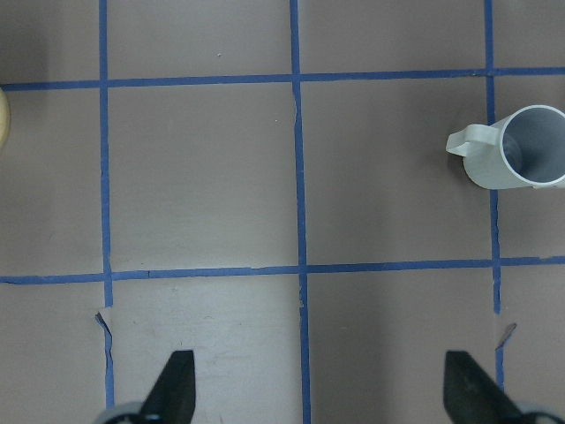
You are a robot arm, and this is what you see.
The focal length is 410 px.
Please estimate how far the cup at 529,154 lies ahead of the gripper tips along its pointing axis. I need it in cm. 34.0
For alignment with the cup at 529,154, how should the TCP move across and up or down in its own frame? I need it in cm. right 27.5; up 9.1
